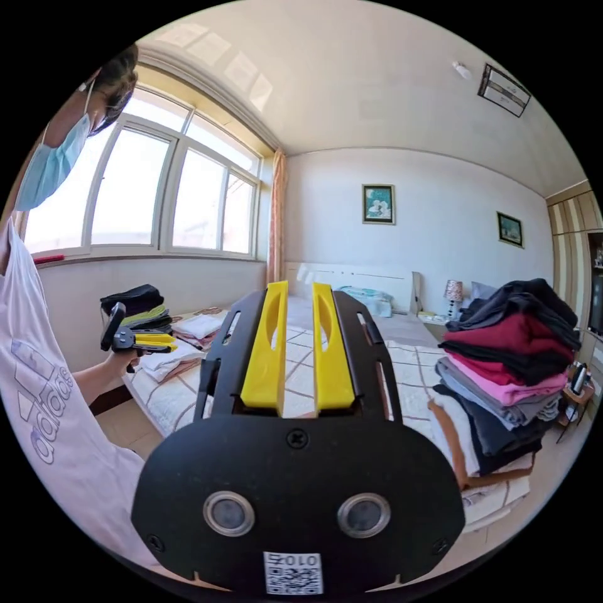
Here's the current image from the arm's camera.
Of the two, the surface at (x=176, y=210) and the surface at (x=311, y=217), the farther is the surface at (x=311, y=217).
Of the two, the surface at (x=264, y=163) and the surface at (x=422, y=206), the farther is the surface at (x=264, y=163).
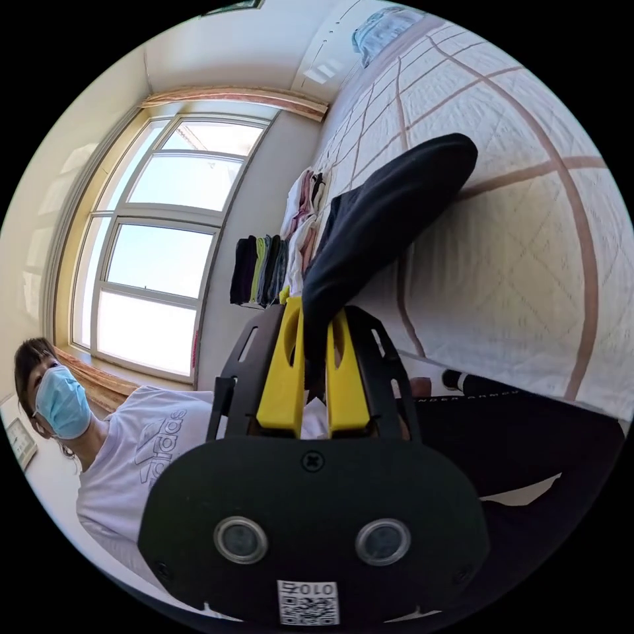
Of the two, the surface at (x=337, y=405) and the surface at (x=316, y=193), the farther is the surface at (x=316, y=193).
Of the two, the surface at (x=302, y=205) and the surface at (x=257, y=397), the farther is the surface at (x=302, y=205).
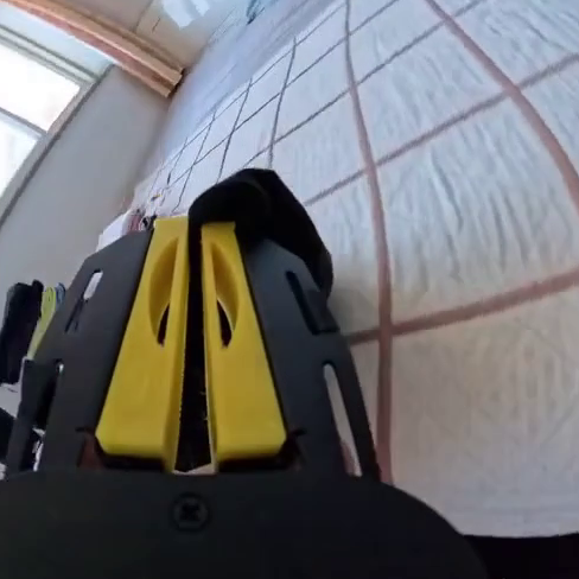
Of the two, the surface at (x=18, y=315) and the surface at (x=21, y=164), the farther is the surface at (x=21, y=164).
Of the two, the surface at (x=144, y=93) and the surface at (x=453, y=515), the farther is the surface at (x=144, y=93).
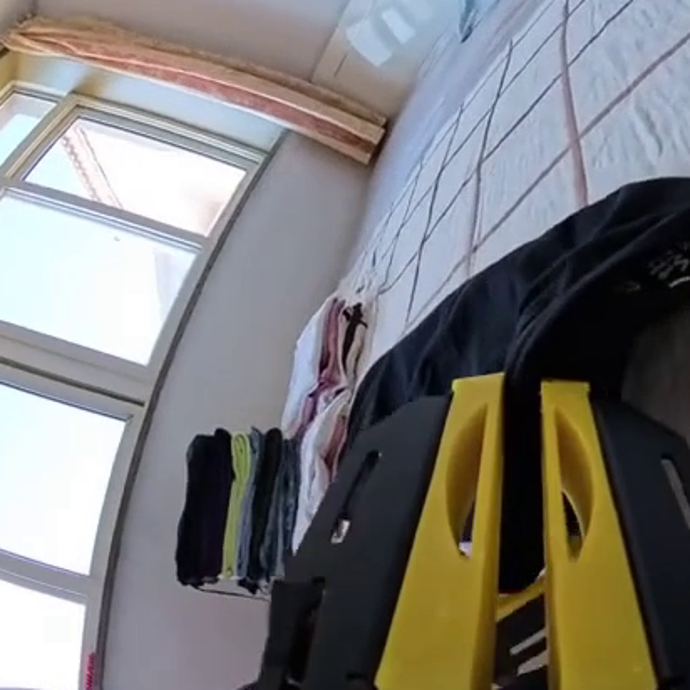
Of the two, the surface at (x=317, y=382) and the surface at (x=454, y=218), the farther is the surface at (x=317, y=382).
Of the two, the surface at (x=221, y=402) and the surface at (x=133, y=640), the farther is the surface at (x=221, y=402).
